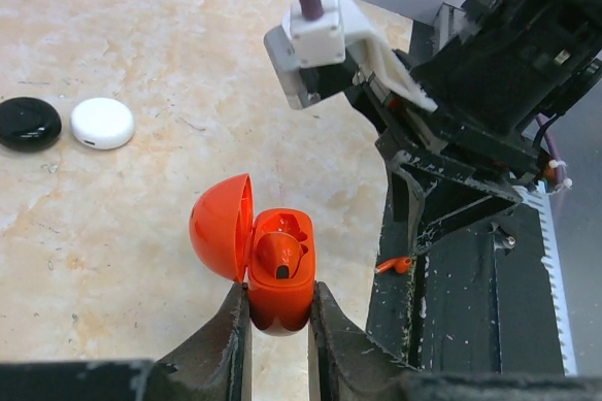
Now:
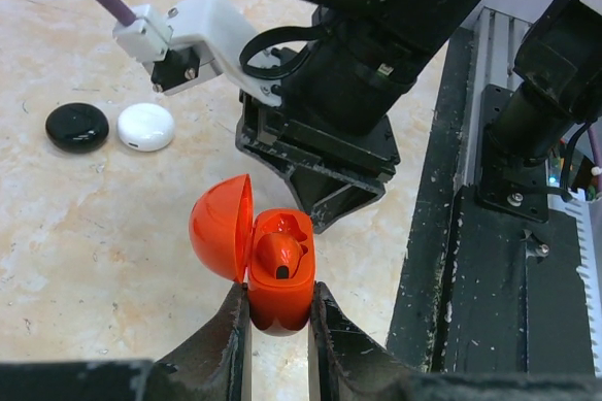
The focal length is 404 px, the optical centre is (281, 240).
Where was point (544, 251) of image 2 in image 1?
[511, 243]
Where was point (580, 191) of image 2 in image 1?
[541, 183]
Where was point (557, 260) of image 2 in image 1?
[523, 251]
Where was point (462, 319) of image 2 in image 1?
[436, 314]
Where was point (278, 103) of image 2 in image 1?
moved
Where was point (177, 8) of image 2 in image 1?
moved
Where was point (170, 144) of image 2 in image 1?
[130, 142]
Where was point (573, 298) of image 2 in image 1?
[539, 288]
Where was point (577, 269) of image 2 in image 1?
[542, 260]
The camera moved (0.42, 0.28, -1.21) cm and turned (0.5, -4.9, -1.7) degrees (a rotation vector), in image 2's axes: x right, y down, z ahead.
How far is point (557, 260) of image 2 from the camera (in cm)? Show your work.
Same point in image 1: (523, 251)
Lens distortion: small
Without the rotation = (523, 251) rotated by (-0.5, 4.9, 1.7) degrees = (572, 263)
Parallax in x = 572 - 557 = 15 px
Pixels from centre = 572 - 281 = 291 px
Depth = (focal length * move right - pixels from centre * move ahead) / parallax = (404 * 0.42 - 291 * (-1.21)) / 15 = (169.68 - (-352.11)) / 15 = 521.79 / 15 = 34.8 cm
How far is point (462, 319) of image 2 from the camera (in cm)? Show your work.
Same point in image 1: (436, 314)
Lens distortion: small
Without the rotation = (436, 314) rotated by (-0.5, 4.9, 1.7) degrees = (475, 326)
Parallax in x = 475 - 462 = 13 px
Pixels from centre = 475 - 281 = 194 px
Depth = (focal length * move right - pixels from centre * move ahead) / parallax = (404 * 0.42 - 194 * (-1.21)) / 13 = (169.68 - (-234.74)) / 13 = 404.42 / 13 = 31.1 cm
